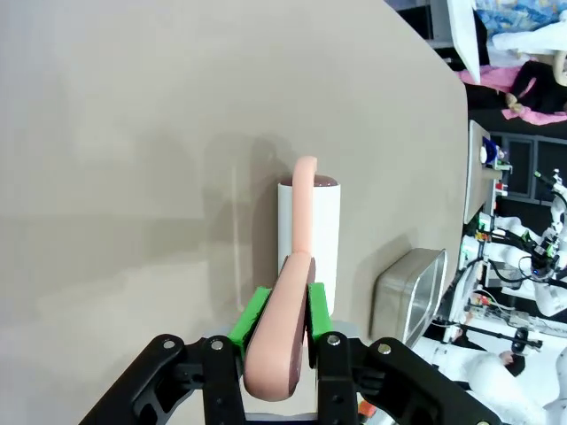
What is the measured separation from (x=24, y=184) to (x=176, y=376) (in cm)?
10.5

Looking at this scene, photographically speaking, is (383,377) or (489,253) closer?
(383,377)

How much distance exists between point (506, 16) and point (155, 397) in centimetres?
204.0

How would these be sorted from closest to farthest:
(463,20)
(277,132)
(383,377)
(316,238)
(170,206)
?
(383,377) → (170,206) → (316,238) → (277,132) → (463,20)

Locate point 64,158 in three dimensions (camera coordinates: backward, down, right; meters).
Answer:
(-0.123, -0.027, -0.100)

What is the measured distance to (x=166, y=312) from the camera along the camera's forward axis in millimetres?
178

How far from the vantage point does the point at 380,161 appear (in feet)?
1.196

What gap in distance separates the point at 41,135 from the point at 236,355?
0.125m

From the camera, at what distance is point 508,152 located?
3744 millimetres

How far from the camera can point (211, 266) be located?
0.655 feet

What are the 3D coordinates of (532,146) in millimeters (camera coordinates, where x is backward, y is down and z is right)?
(-3444, -984, 3462)

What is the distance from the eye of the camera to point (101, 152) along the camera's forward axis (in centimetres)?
13.7

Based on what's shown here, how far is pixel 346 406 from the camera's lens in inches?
3.00

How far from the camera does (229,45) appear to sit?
0.595 ft

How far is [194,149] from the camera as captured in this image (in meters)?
0.177

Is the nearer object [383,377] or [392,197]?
[383,377]

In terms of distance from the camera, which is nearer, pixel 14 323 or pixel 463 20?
pixel 14 323

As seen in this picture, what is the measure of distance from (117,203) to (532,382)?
4165 mm

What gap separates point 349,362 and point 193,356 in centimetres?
5.3

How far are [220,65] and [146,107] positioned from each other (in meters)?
0.057

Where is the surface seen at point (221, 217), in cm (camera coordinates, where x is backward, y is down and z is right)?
(-20.0, 0.0, -3.9)

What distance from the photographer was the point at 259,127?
0.213 meters

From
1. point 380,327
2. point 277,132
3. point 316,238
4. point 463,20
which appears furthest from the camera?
point 463,20
